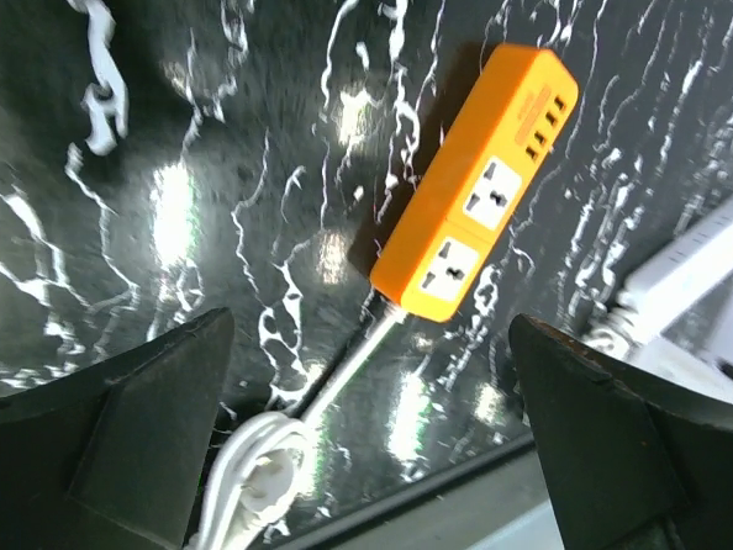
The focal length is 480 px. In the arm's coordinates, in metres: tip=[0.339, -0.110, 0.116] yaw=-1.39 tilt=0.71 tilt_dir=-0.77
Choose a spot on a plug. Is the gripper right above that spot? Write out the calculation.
Plug: pixel (517, 109)
Going straight down, the gripper lands at: (245, 213)
Gap right in the picture ≈ 0.141 m
Gap up in the picture ≈ 0.040 m
Picture right, in the arm's axes = (cos(yaw), sin(yaw)) = (cos(-1.39), sin(-1.39)) = (0.180, -0.984)
Picture up, in the arm's axes = (-sin(yaw), cos(yaw)) = (0.984, 0.180)
Move = gap right × picture right + gap up × picture up = 0.141 × (0.180, -0.984) + 0.040 × (0.984, 0.180) = (0.065, -0.132) m
New position = tip + move = (0.339, -0.110) + (0.065, -0.132) = (0.404, -0.242) m
Length of the move = √(0.065² + (-0.132)²) = 0.147 m
Lined up (within 0.02 m)? 0.147 ≥ 0.02, so no
